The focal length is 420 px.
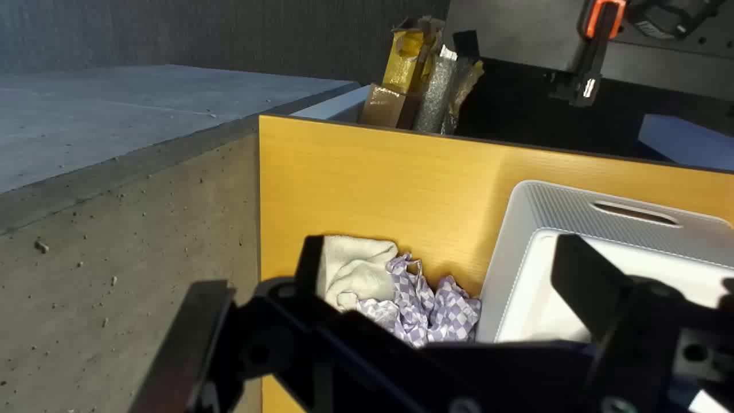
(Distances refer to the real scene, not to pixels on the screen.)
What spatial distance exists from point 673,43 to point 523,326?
0.347 m

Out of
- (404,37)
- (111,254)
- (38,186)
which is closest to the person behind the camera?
(38,186)

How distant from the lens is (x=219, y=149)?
23.94 inches

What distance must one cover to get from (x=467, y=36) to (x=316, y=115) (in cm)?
41.9

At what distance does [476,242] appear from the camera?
660 millimetres

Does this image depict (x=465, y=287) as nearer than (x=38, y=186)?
No

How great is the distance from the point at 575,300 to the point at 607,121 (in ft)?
4.389

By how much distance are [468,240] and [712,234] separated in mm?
305

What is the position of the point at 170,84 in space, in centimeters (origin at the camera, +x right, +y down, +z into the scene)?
(-48.2, -30.2, 103.6)

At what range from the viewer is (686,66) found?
0.440m

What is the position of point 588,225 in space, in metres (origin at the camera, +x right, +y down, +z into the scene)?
(0.263, 0.022, 0.500)

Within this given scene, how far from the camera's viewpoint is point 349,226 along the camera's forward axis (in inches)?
27.86

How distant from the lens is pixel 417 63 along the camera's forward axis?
3.213ft

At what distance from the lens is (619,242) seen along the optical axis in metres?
0.473

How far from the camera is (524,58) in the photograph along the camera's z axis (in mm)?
484

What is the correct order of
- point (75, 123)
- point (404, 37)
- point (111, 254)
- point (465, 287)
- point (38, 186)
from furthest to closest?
point (404, 37)
point (465, 287)
point (75, 123)
point (111, 254)
point (38, 186)

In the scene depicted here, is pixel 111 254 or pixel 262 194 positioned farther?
pixel 262 194

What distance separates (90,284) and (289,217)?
346 millimetres

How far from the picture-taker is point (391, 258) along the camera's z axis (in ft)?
2.279

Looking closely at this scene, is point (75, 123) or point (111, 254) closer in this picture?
point (111, 254)

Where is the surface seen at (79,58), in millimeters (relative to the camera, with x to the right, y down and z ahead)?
(-1065, -553, 1566)

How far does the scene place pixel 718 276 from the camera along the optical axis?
45.0 cm

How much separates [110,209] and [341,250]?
0.360 metres
